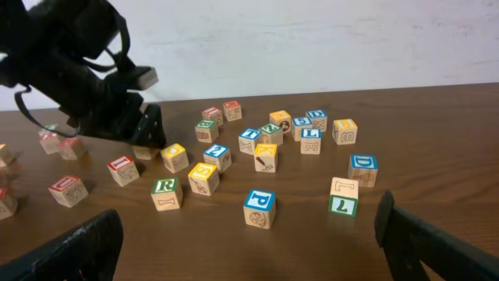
Should the robot shift its gripper right or left to make more space between the gripper and the yellow-faced cube at pixel (203, 175)?

Right

Which way — left or right — should the gripper slide to avoid the green-faced cube at pixel (167, 194)?

Right

